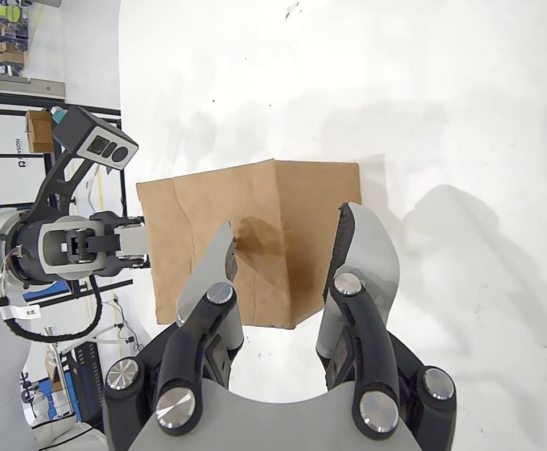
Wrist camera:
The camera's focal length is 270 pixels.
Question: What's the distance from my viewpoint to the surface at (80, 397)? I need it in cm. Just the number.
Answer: 230.9

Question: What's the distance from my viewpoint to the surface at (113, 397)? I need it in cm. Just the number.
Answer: 6.6

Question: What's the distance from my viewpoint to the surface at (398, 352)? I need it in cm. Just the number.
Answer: 7.6

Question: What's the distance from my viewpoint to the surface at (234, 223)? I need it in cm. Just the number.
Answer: 13.3

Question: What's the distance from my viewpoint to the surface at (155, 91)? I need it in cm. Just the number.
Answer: 37.4

